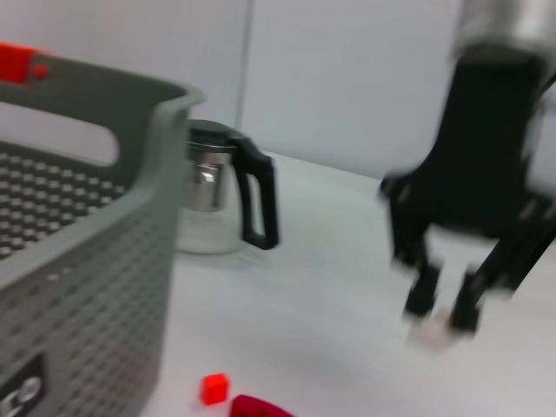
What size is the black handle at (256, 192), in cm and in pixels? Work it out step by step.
Actual span ≈ 11.0 cm
Edges: (249, 139), (264, 250)
Apparent span = √((264 - 249)² + (250 - 139)²) = 112 px
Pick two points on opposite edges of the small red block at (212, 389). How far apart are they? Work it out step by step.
Actual span ≈ 1.8 cm
Edges: (201, 391), (228, 387)
Apparent span = √((228 - 201)² + (391 - 387)²) = 27 px
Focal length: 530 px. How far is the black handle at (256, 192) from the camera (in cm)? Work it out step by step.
Depth = focal length × actual span / apparent span = 530 × 11.0 / 112 = 52.1 cm
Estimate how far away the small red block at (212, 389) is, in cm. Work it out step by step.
Depth = focal length × actual span / apparent span = 530 × 1.8 / 27 = 35.3 cm
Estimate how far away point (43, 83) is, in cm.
33.8
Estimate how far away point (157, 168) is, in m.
0.237
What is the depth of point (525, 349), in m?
0.468
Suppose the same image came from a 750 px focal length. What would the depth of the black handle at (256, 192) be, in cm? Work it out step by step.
Depth = focal length × actual span / apparent span = 750 × 11.0 / 112 = 73.7 cm
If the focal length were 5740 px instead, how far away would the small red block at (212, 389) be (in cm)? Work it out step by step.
Depth = focal length × actual span / apparent span = 5740 × 1.8 / 27 = 382.7 cm
